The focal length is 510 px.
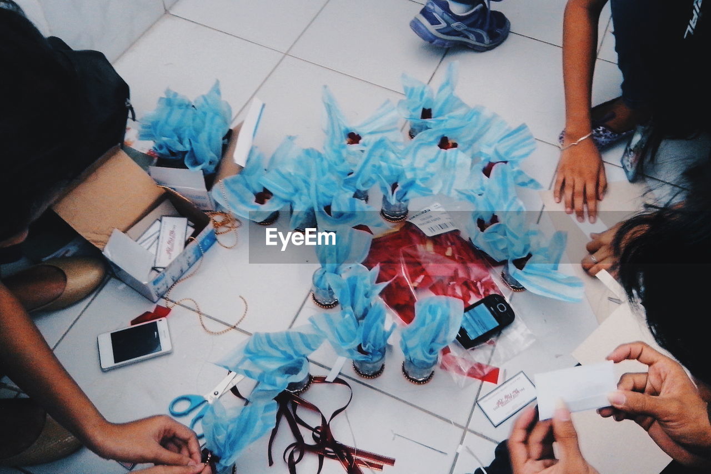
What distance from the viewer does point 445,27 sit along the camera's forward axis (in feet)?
4.77

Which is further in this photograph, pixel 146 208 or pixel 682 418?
pixel 146 208

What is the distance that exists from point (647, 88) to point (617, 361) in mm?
743

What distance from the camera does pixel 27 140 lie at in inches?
29.5

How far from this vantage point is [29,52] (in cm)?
76

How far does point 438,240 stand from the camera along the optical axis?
116 cm

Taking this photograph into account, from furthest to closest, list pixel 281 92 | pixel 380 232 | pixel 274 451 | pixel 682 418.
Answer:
pixel 281 92, pixel 380 232, pixel 274 451, pixel 682 418

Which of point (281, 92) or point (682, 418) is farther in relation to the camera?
point (281, 92)

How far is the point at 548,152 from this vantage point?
1.35 metres

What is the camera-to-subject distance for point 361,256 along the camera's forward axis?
1.07m

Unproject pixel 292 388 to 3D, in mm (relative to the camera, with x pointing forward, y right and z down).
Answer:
(966, -119, 287)

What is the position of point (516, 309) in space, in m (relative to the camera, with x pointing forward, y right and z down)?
(1.10, 0.35, 0.16)

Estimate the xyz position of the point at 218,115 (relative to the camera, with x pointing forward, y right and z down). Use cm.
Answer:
(116, -31, -27)

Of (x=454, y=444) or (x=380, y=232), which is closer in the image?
(x=454, y=444)

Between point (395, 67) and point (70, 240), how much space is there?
0.97m

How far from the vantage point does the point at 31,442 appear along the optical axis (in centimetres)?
88

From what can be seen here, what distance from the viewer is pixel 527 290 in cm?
112

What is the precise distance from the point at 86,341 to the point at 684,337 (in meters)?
1.05

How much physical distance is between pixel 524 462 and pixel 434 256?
483 millimetres

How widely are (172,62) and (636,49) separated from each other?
1224mm

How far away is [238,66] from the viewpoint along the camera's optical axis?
148cm

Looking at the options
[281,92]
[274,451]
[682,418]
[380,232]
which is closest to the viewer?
[682,418]

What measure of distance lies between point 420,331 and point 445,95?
2.15 ft
